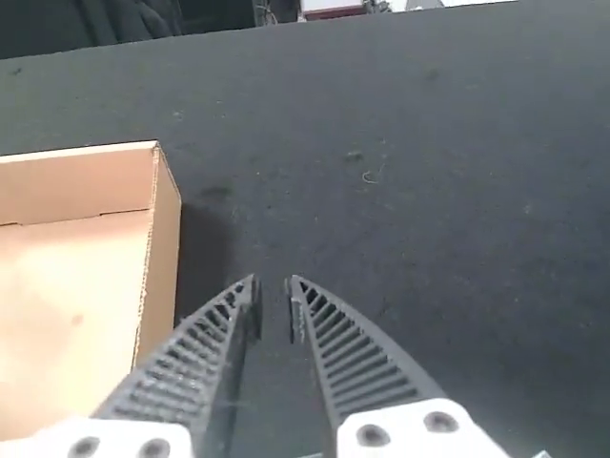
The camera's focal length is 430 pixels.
Give the depth of the box seen at (76, 239) relative to the camera. Answer: approximately 258 millimetres
Estimate how far from the lens the spot at (111, 238) is. Answer: approximately 255 millimetres
what is distance of the spot at (566, 81) to the camera Answer: approximately 297 millimetres
Which would the camera see as farther away: the spot at (133, 332) or the spot at (393, 115)? Answer: the spot at (393, 115)
